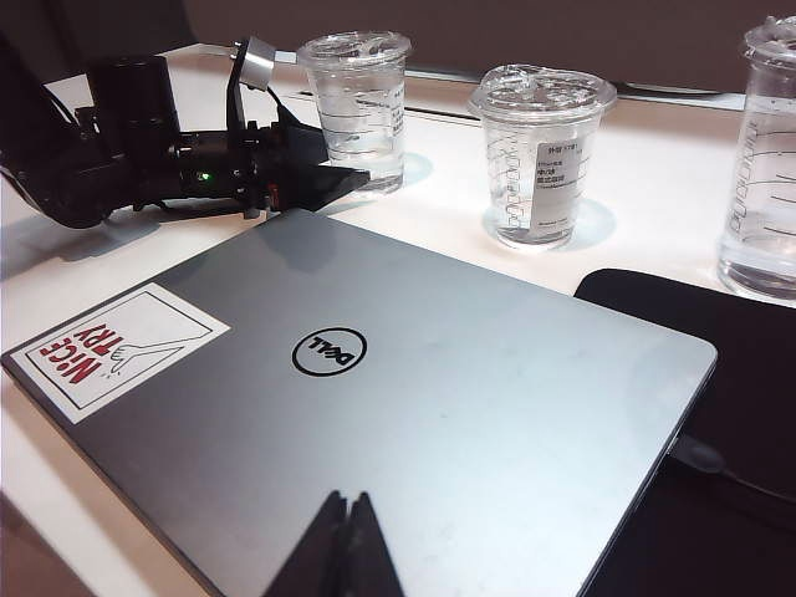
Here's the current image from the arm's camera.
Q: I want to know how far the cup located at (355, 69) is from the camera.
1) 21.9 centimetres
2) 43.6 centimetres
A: 2
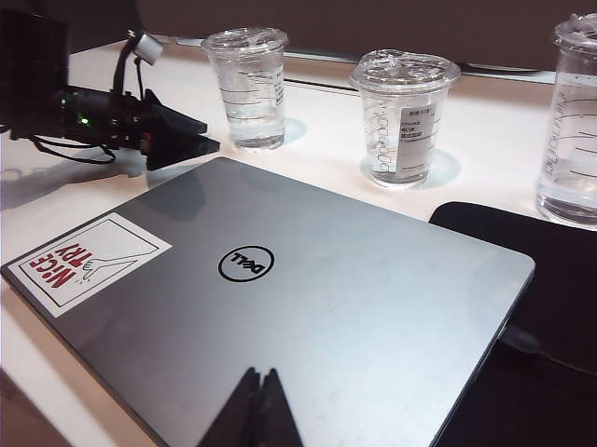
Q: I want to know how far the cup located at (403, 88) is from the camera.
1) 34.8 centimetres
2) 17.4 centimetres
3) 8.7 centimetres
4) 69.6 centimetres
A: 1
